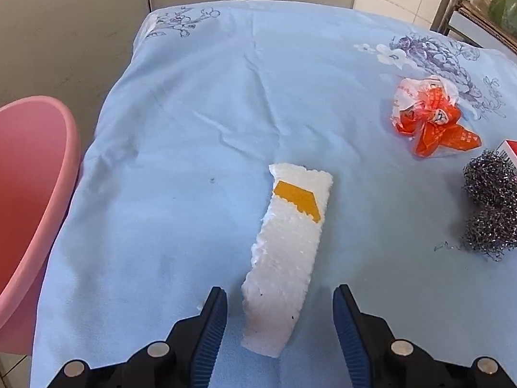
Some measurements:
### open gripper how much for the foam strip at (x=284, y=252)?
about 2.8 cm

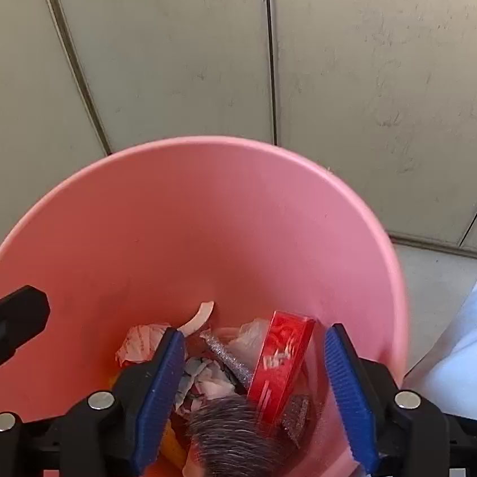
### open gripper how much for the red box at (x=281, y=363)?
about 3.0 cm

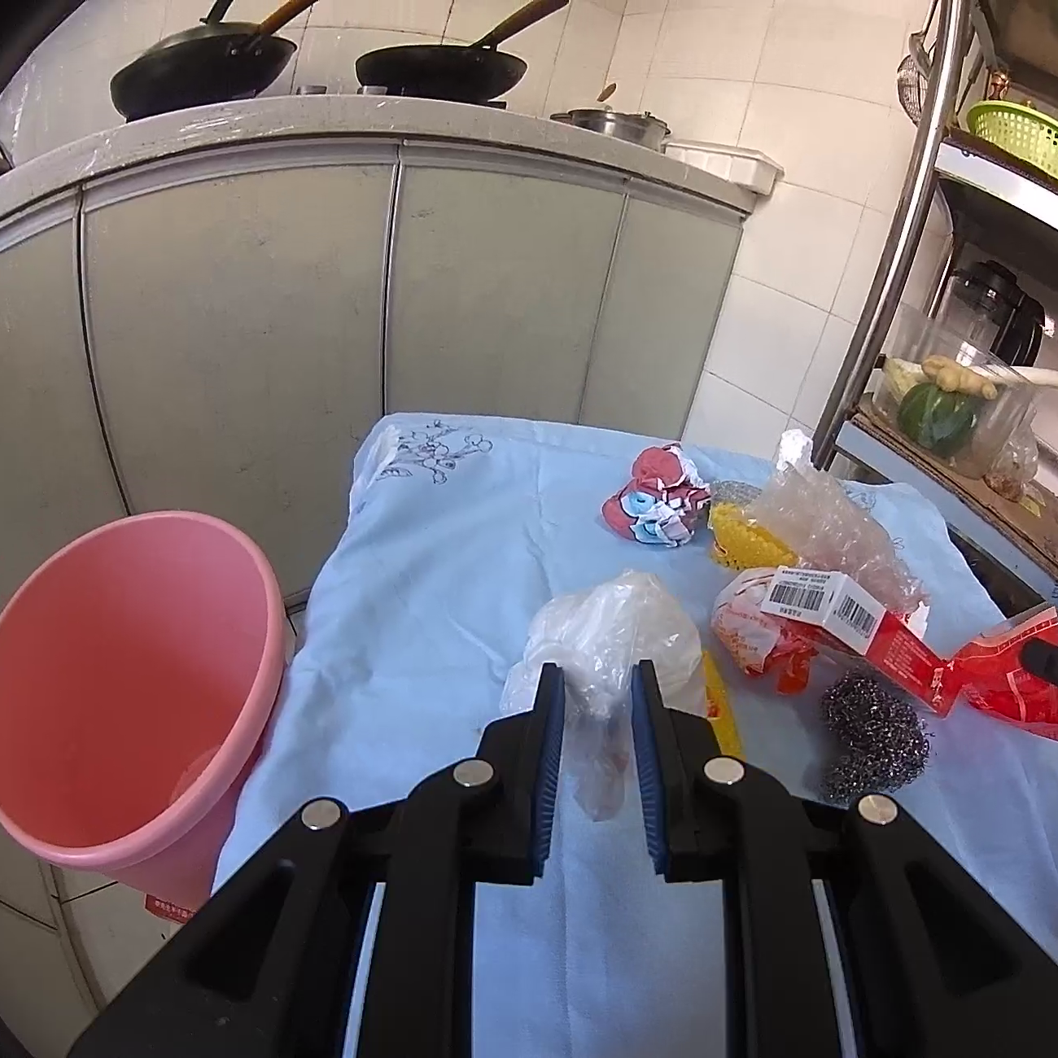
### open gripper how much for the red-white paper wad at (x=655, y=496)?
about 5.5 cm

